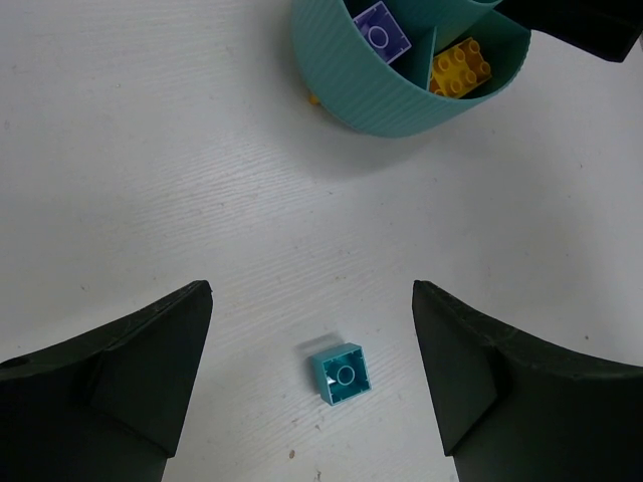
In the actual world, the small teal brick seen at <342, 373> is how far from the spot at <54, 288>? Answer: approx 0.189 meters
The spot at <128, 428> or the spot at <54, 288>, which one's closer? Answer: The spot at <128, 428>.
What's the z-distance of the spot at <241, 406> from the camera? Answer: About 0.261 meters.
